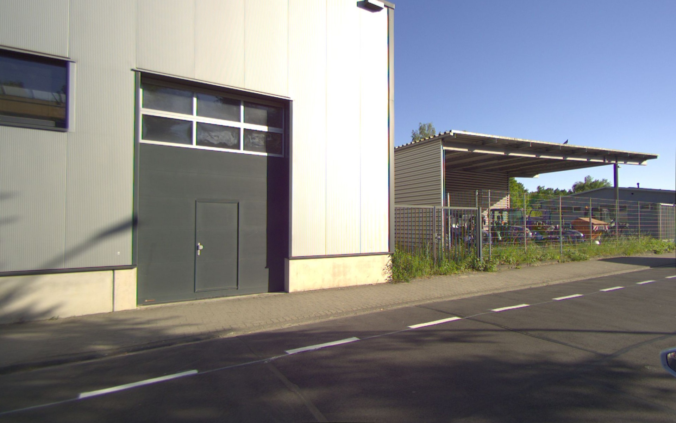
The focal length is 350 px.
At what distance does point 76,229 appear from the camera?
19.4 feet

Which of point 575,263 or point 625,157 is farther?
point 625,157

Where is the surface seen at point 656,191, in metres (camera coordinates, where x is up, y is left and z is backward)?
(2.44, -35.31, -38.74)

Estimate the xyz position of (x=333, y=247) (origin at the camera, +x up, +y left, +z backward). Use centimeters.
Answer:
(-78, 17, -844)

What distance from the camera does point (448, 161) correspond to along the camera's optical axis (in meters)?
21.8

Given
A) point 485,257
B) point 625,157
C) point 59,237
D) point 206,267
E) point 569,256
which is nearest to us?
point 59,237

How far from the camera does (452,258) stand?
11574 millimetres

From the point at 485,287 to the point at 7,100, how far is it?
21.8 meters

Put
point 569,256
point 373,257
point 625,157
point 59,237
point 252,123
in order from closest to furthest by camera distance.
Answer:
point 59,237 < point 252,123 < point 373,257 < point 569,256 < point 625,157

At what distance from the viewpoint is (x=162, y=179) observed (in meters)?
6.89

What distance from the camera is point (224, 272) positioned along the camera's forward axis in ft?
24.4

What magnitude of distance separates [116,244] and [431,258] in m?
8.49

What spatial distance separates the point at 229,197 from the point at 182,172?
1.04 m

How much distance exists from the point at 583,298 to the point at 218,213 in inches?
303

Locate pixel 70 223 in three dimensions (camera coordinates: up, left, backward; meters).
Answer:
(-0.15, 4.60, -5.90)

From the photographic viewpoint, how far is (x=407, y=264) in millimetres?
10520

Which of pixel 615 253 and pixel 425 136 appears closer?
pixel 425 136

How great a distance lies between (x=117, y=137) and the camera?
628 cm

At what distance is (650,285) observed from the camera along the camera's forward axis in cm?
831

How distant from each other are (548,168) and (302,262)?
84.1 ft

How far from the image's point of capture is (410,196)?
598 inches

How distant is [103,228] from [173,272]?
1467mm

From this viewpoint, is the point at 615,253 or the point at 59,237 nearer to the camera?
the point at 59,237
